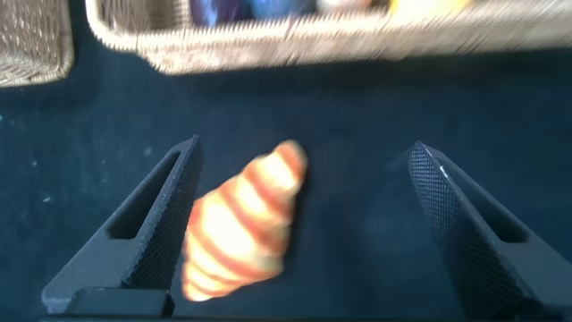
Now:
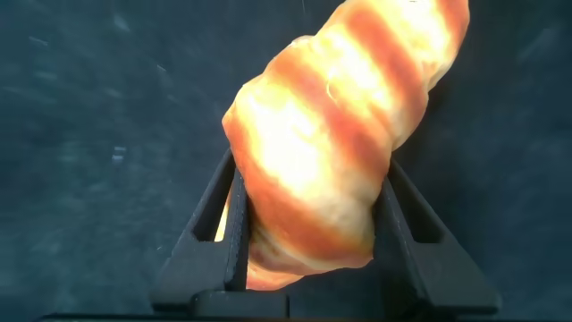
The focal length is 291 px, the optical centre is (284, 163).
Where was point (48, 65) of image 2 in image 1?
[106, 174]
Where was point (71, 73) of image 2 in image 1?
[118, 179]
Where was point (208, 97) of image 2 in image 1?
[197, 192]
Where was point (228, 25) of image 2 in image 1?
[209, 151]
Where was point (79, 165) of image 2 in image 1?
hidden
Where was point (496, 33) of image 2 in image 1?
[374, 152]
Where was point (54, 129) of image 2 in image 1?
[104, 212]
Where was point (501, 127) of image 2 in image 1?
[388, 212]
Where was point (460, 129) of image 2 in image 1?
[360, 213]
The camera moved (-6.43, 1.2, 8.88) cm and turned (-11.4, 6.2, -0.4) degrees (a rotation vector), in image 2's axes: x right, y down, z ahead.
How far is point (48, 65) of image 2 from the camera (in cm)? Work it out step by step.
Same point in image 1: (106, 174)
Lens distortion: small
With the camera's turn undone = (106, 174) rotated by (11.4, -6.2, 0.4) degrees = (57, 113)
Parallax in y = 113 - 65 = 48 px
Pixels from centre = 113 - 163 = -50 px
Depth = (focal length * move down - pixels from centre * move ahead) / parallax = (291 * 1.2 - (-50) * 8.88) / 48 = (349.2 - (-444)) / 48 = 793.2 / 48 = 16.5 cm
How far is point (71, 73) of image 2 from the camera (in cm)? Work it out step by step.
Same point in image 1: (118, 179)
Lens distortion: small
With the camera's turn undone = (118, 179) rotated by (11.4, -6.2, 0.4) degrees = (71, 118)
Parallax in y = 118 - 73 = 45 px
Pixels from centre = 118 - 163 = -45 px
Depth = (focal length * move down - pixels from centre * move ahead) / parallax = (291 * 1.2 - (-45) * 8.88) / 45 = (349.2 - (-399.6)) / 45 = 748.8 / 45 = 16.6 cm
